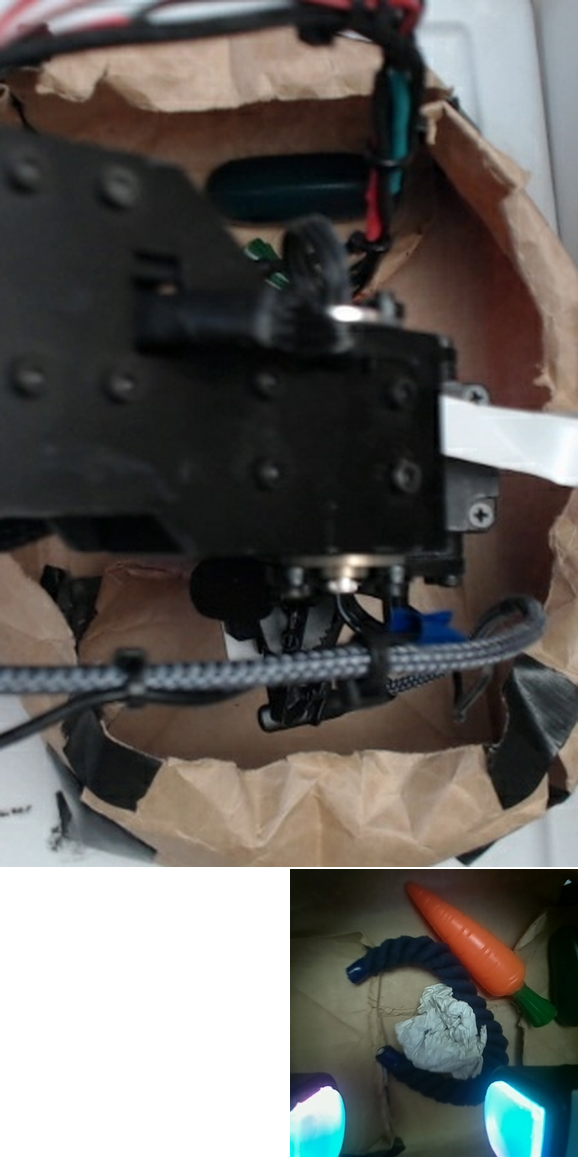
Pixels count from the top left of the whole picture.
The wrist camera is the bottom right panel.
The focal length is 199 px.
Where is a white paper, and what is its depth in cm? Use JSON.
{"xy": [443, 1030], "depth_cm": 11.5}
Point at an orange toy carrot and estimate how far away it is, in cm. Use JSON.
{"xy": [473, 943], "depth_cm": 12.3}
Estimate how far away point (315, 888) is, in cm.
11.7
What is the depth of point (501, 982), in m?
0.124
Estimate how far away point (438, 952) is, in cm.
12.8
